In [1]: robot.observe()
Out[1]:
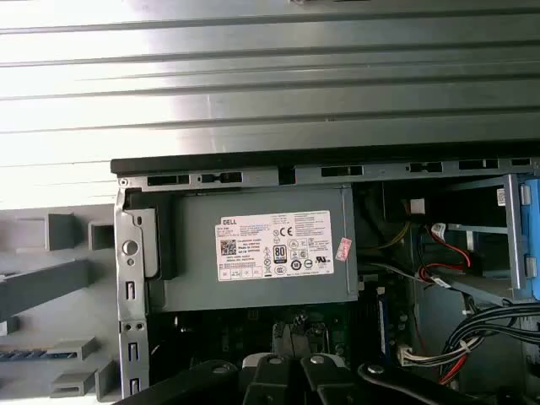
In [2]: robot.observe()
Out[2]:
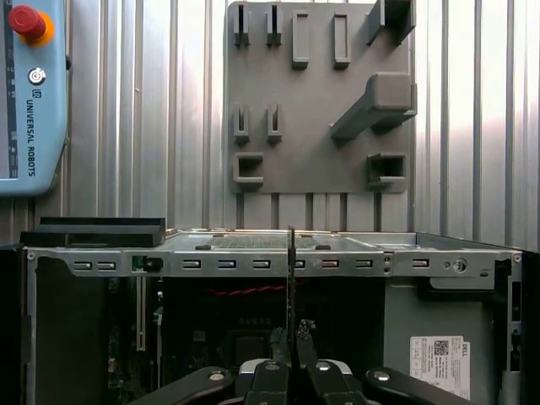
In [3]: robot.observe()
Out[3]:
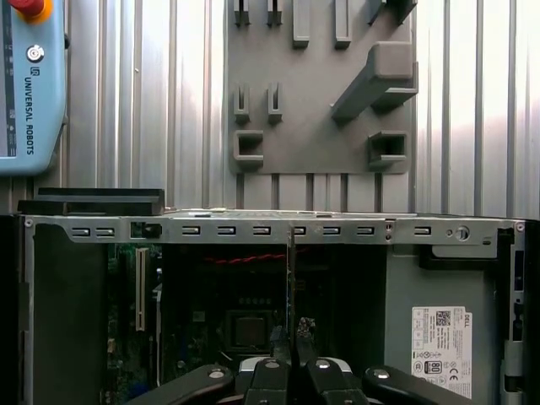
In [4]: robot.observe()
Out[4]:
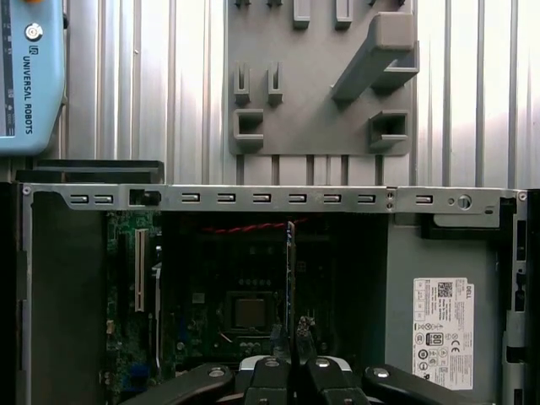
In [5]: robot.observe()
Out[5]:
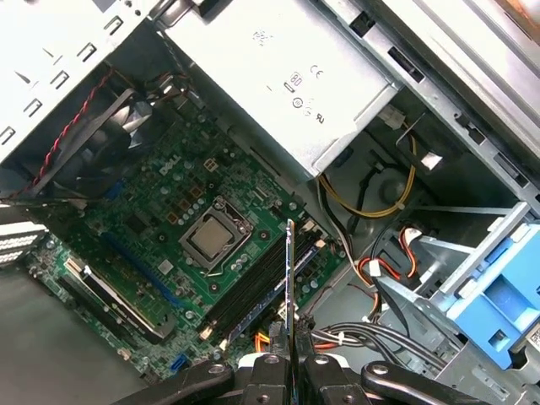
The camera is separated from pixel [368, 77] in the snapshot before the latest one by 307 millimeters.
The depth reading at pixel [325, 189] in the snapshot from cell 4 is 209 millimeters.
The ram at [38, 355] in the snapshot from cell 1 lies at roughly 355 millimeters from the camera.
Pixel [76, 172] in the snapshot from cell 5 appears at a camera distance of 231 millimeters.
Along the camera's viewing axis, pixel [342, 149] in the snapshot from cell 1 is 215 millimeters out.
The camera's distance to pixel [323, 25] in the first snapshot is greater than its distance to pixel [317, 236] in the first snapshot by 164 millimeters.
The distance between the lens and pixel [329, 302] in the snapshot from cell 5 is 369 millimeters.
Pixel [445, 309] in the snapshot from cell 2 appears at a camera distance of 230 millimeters.
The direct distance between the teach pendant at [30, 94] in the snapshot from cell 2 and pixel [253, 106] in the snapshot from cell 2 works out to 231 millimeters.
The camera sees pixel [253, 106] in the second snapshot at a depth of 375 millimeters.
